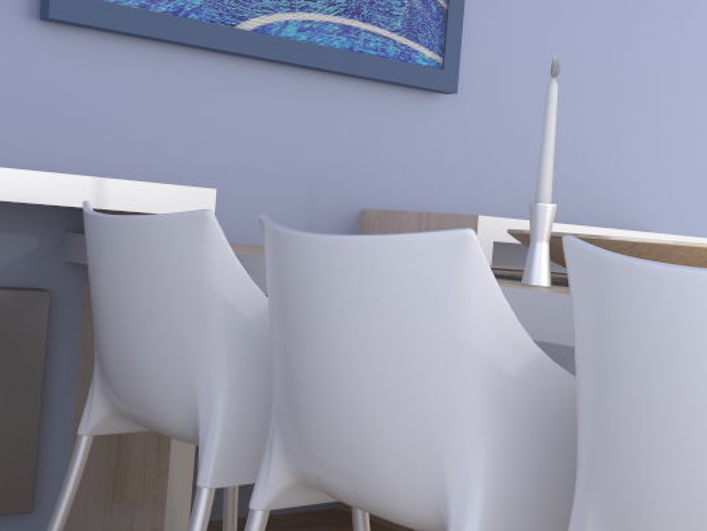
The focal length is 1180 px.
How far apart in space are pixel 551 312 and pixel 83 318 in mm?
1517

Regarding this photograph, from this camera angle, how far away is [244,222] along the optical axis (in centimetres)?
306

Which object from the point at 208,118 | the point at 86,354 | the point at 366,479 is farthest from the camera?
the point at 208,118

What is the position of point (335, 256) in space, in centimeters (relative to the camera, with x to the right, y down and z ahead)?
(-2, -1, 146)

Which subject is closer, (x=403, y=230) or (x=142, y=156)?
(x=142, y=156)

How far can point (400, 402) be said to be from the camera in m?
1.43

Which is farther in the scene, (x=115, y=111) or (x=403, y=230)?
(x=403, y=230)

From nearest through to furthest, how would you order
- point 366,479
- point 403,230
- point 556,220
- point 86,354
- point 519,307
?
point 366,479 → point 519,307 → point 86,354 → point 403,230 → point 556,220

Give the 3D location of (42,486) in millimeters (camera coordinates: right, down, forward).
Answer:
(-727, 515, 2772)

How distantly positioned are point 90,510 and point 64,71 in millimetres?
1011

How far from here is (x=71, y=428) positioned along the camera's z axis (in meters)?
2.81

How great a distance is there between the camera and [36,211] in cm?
271

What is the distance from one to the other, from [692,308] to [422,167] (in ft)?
7.88

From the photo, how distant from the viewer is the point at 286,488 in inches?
67.4

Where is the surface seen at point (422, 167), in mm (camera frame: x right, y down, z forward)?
(199, -285, 3427)

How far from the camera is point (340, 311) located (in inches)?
57.8

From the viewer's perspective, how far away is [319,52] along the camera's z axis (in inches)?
121

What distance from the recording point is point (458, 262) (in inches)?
53.8

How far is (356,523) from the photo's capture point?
204cm

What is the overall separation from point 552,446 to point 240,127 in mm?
1765

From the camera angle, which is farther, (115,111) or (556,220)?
(556,220)

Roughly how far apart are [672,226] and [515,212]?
0.80m

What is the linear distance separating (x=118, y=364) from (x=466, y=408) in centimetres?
80
